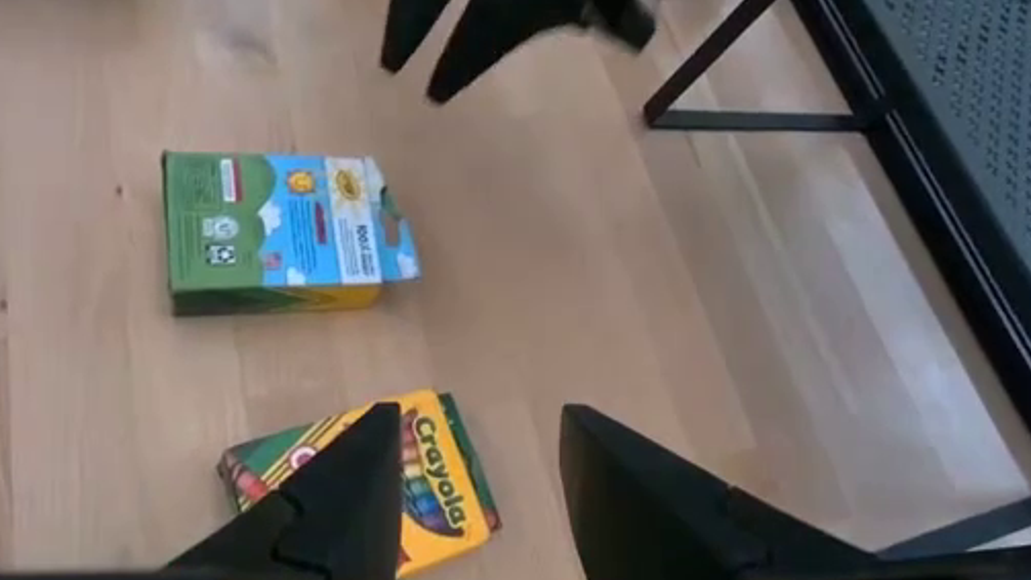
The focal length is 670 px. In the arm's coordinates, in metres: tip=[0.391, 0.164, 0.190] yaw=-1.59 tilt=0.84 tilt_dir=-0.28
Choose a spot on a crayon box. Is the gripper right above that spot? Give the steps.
Crayon box: at (451, 515)
Where the gripper would land: (320, 557)
Error right in the image ≈ 0.053 m
Error up in the image ≈ 0.017 m
Image right, in the arm's axes = (cos(yaw), sin(yaw)) = (cos(-1.59), sin(-1.59)) = (-0.019, -1.000)
Image up, in the arm's axes = (-sin(yaw), cos(yaw)) = (1.000, -0.019)
Move = error right × image right + error up × image up = 0.053 × (-0.019, -1.000) + 0.017 × (1.000, -0.019) = (0.016, -0.053) m
Goal = tip + move = (0.391, 0.164) + (0.016, -0.053) = (0.407, 0.111) m
Distance to move = √(0.016² + (-0.053)²) = 0.055 m
Lined up (within 0.02 m)? 0.055 ≥ 0.02, so no
